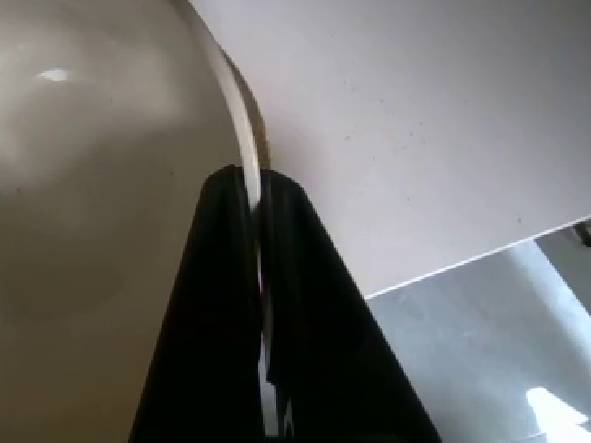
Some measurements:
Query: How far is point (437,291) from me, looking through this camera?
Result: 57.2 centimetres
Query: Depth of point (132,104) from the viewer?
Result: 16.5 centimetres
Query: Estimate the camera's range to point (133,206).
Result: 17.3 centimetres
Query: Looking at this photo, what's the depth of point (31,210)?
Result: 17.3 centimetres
Query: Point (453,359) — depth?
Result: 57.5 centimetres
